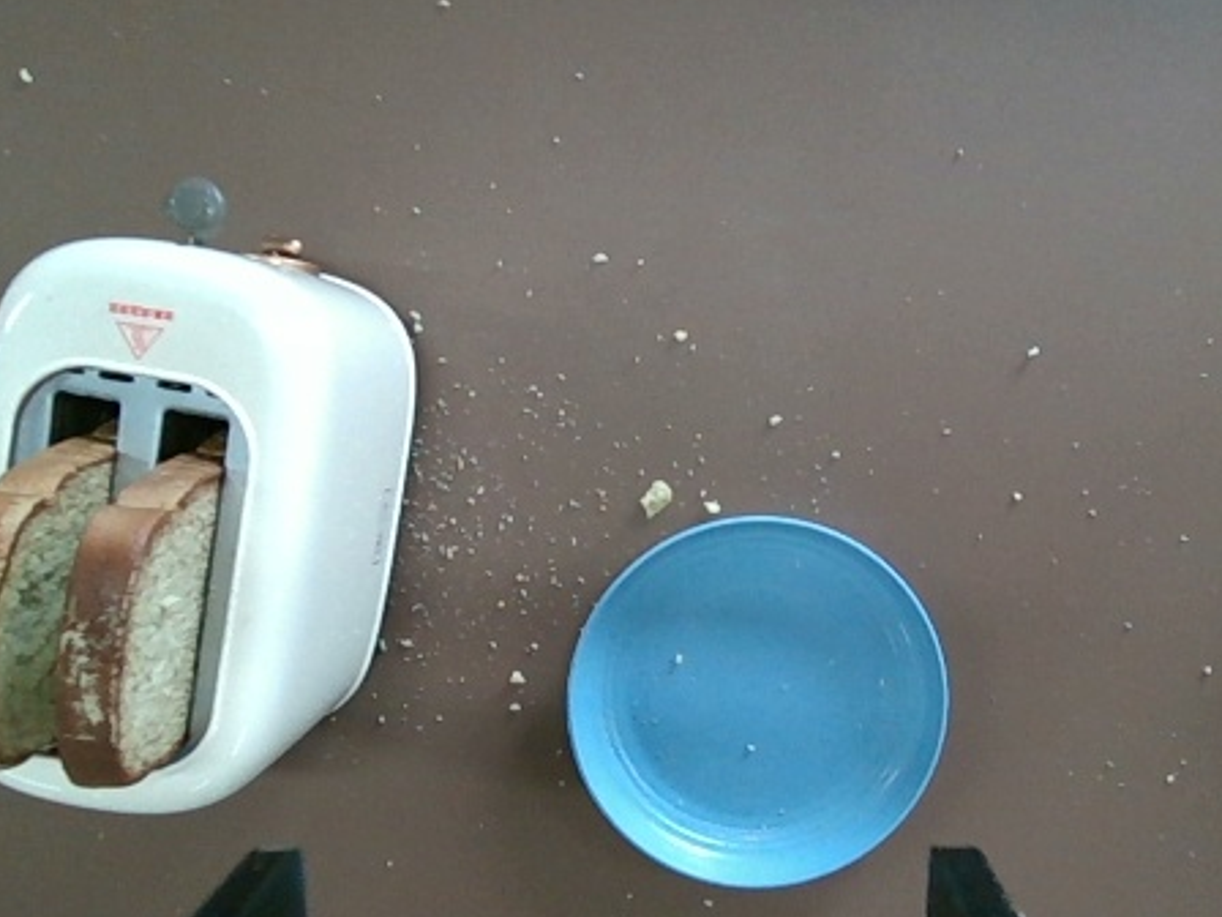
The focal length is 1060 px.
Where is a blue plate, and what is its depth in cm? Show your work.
Location: (759, 689)
Opposite edges: (624, 835), (890, 568)
Apparent span = √((890 − 624)² + (835 − 568)²) = 377 px
Actual span ≈ 19.7 cm
Depth = focal length × actual span ÷ apparent span = 1060 × 19.7 ÷ 377 = 55.4 cm
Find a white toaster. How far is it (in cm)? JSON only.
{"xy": [159, 337], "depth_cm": 38.8}
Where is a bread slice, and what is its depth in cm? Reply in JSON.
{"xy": [17, 528], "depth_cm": 33.7}
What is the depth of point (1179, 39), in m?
0.548
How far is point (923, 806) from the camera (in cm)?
57.9
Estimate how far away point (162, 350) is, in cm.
38.9
